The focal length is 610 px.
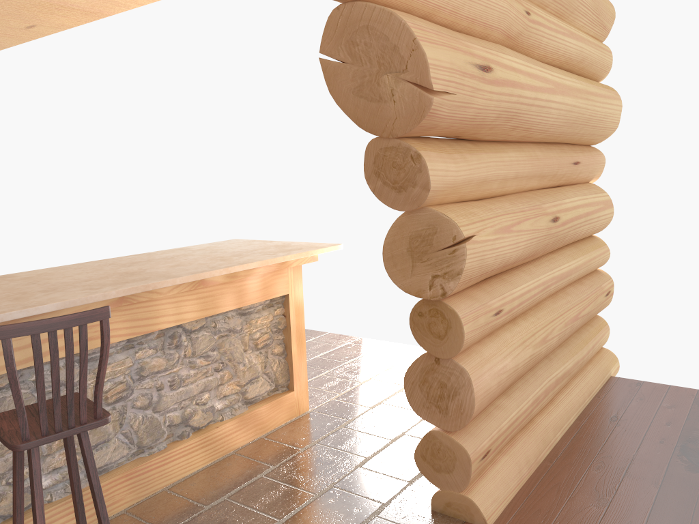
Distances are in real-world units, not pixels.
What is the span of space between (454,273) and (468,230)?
0.70ft

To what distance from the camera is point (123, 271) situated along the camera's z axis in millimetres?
3733

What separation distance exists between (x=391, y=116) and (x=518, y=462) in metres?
2.16

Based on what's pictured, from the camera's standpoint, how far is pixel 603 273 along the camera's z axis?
17.3ft

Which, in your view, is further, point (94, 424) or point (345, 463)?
point (345, 463)

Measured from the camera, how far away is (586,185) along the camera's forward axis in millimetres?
4953

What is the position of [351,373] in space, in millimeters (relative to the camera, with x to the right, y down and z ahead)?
(22, 1009, 5474)

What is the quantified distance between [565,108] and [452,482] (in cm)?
238

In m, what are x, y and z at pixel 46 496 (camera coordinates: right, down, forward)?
(-1.55, 1.20, 3.09)

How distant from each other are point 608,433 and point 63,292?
3.49 m

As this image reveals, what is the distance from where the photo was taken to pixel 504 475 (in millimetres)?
3361

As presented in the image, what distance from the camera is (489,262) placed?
305 cm

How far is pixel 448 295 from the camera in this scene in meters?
2.89

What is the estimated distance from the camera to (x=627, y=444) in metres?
3.89

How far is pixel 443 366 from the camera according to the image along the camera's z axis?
3.06 m

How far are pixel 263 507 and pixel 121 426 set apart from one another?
912mm

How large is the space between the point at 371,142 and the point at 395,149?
4.9 inches

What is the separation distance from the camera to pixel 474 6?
115 inches

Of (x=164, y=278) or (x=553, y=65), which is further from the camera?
(x=553, y=65)

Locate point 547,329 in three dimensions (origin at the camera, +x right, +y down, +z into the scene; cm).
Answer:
(127, 43, 387)

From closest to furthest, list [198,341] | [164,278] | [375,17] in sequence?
[375,17] → [164,278] → [198,341]

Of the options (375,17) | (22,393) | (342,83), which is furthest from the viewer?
(22,393)

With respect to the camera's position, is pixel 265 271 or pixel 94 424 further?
pixel 265 271
